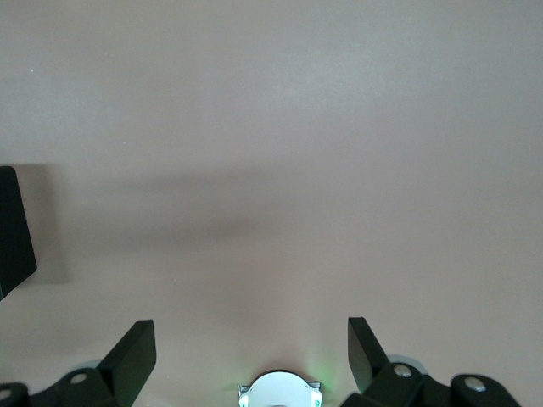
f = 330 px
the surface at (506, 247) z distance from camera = 0.645 m
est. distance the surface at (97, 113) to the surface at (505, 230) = 0.807 m
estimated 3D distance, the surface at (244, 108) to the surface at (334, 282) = 0.384 m
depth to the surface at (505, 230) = 0.636 m
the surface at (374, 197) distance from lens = 0.626 m
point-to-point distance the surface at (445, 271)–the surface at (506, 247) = 0.125 m
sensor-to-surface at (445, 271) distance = 0.660 m
